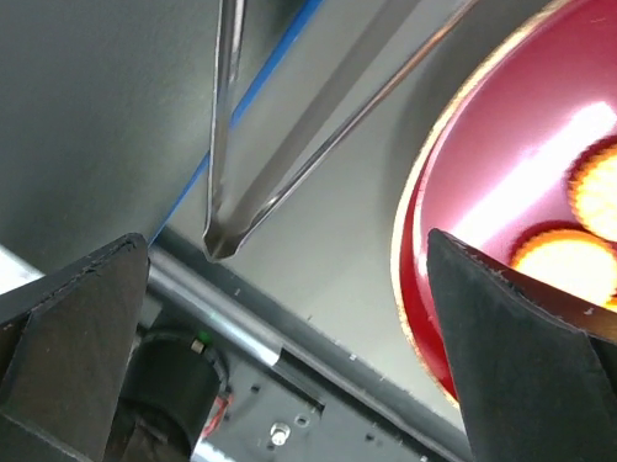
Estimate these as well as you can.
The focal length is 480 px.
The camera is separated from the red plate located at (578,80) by 212 millimetres.
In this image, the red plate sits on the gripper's right.
